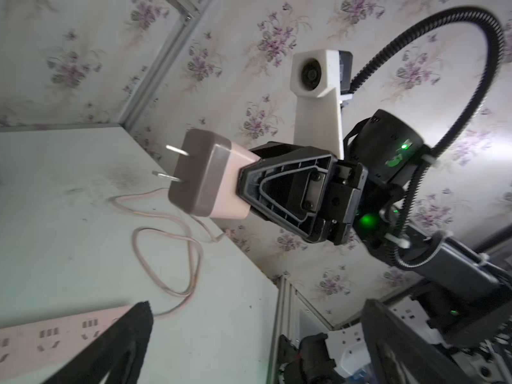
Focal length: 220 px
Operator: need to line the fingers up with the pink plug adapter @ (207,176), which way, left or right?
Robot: In this image, the pink plug adapter @ (207,176) sits on the gripper's left.
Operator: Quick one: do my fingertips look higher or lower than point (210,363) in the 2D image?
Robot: The fingertips are higher in the 2D image.
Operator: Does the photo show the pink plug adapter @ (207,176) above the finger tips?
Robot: Yes.
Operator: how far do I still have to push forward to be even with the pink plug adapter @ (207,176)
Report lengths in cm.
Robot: Moving straight along its axis, the tool tip reaches the level of the pink plug adapter @ (207,176) after 4.0 centimeters.
